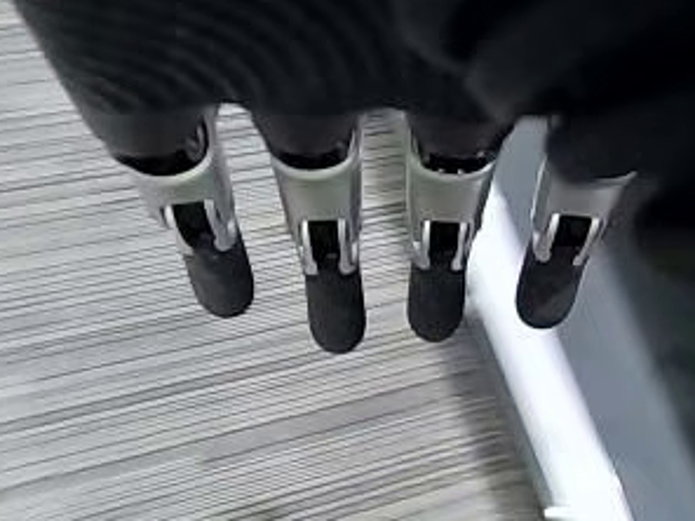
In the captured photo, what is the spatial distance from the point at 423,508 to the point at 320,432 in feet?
0.332

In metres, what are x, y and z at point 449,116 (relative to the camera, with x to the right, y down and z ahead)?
(0.012, -0.016, 0.087)

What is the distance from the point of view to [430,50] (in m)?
0.069

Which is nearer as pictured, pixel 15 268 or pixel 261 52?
pixel 261 52

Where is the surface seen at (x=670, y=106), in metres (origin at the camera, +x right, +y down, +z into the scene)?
(0.027, -0.012, 0.065)

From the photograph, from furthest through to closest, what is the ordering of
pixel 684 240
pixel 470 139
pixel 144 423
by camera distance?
1. pixel 144 423
2. pixel 470 139
3. pixel 684 240

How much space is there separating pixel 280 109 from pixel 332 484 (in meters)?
0.501

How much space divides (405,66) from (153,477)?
51.3cm

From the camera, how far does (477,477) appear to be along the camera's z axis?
567 millimetres

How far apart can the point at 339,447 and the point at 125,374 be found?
6.82 inches

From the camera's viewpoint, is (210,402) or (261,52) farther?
(210,402)

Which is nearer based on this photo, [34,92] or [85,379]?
[85,379]

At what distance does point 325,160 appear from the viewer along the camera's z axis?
12.9 cm

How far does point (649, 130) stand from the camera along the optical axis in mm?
67

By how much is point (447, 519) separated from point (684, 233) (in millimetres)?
519

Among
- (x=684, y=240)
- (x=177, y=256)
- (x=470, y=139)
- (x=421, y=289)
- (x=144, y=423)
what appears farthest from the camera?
(x=177, y=256)

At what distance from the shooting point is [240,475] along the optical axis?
0.543m

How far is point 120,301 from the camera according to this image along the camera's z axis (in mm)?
591

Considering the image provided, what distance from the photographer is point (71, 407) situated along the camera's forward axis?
550 millimetres

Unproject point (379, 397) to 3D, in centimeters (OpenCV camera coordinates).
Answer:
(2.5, 11.0, 58.5)

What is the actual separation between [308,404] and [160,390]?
11.4cm

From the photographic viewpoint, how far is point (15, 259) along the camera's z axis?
594 mm

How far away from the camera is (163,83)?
0.272ft
